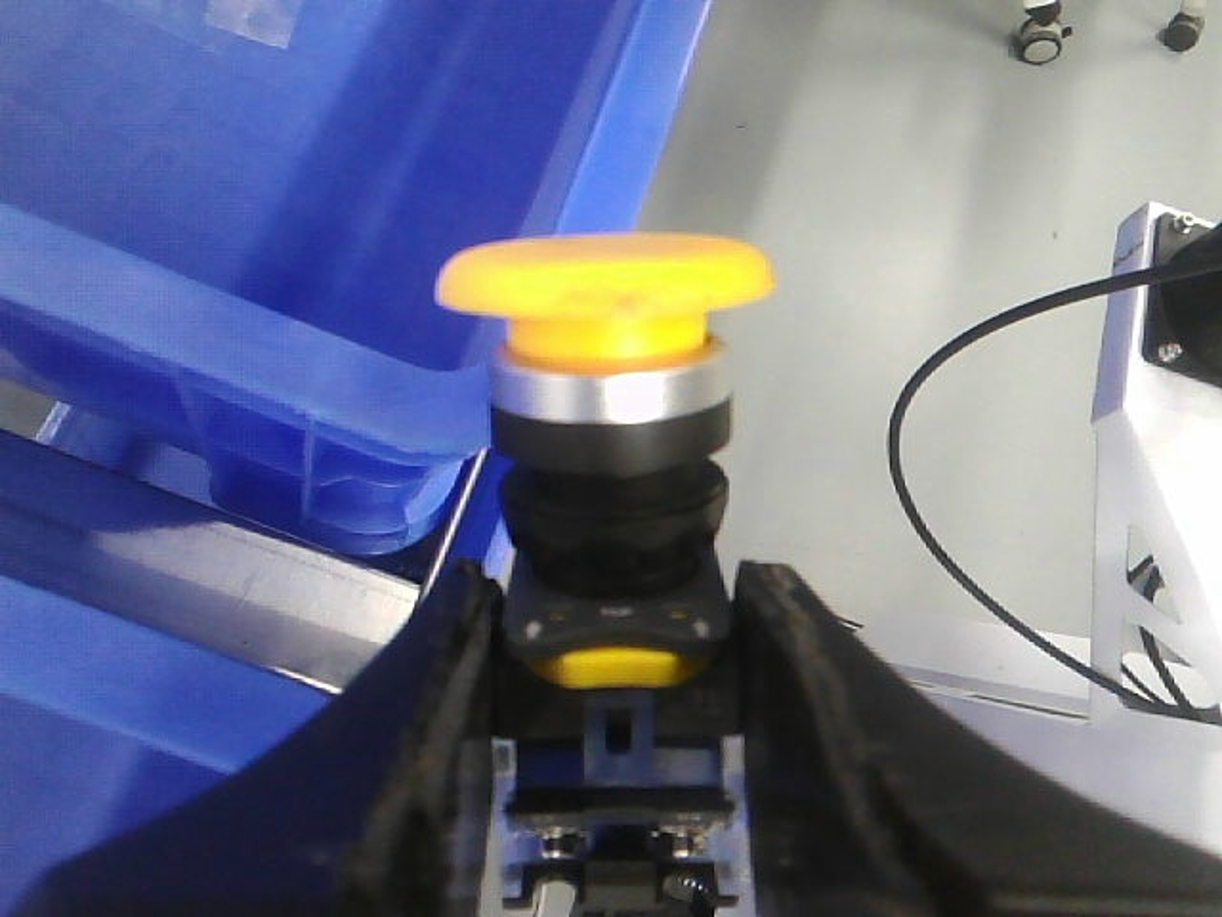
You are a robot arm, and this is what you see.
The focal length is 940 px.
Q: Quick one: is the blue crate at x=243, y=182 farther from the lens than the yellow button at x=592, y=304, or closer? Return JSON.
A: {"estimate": "farther"}
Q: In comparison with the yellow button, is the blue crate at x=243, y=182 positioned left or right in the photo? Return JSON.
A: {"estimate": "left"}
